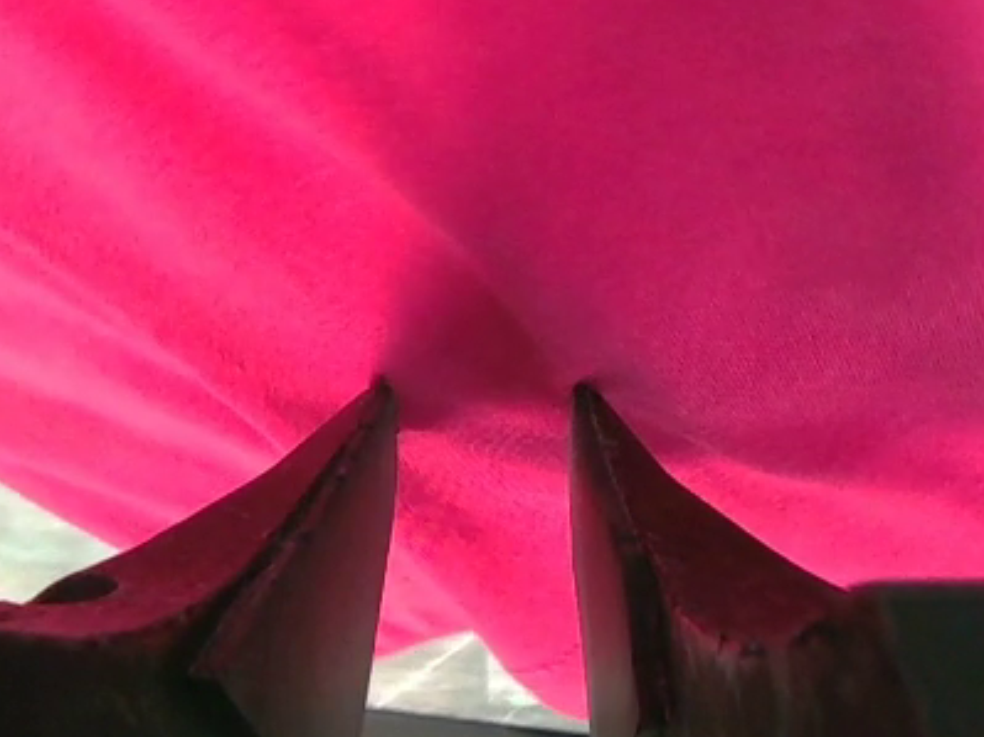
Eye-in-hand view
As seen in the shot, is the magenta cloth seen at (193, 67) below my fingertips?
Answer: no
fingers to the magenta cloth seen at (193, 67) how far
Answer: about 66 millimeters
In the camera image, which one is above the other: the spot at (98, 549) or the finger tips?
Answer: the finger tips
